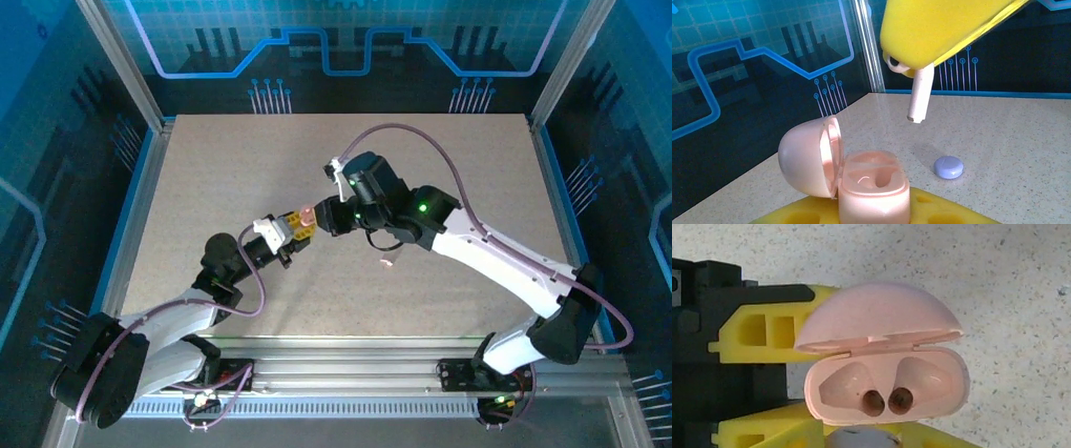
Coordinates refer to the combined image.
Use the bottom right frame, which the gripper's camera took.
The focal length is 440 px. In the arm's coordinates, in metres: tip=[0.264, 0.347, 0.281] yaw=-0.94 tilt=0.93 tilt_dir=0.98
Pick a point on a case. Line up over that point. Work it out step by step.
Case: at (885, 384)
Spot straight below the gripper: (865, 446)
Gap right in the image ≈ -0.007 m (as if seen from straight overhead; perspective puts the point's pixel right of the landing spot)
Gap up in the image ≈ 0.018 m
Image right, in the arm's axes = (cos(yaw), sin(yaw)) = (cos(-0.94), sin(-0.94)) = (0.590, -0.808)
Image up, in the arm's axes = (-sin(yaw), cos(yaw)) = (0.808, 0.590)
Move = gap right * image right + gap up * image up = -0.007 * (0.590, -0.808) + 0.018 * (0.808, 0.590) = (0.010, 0.016) m
Target = tip + move = (0.264, 0.347) + (0.010, 0.016) = (0.274, 0.363) m
Distance to move = sqrt(0.010^2 + 0.016^2) = 0.019 m
Lined up to begin with (within 0.02 m)? 0.019 < 0.02, so yes
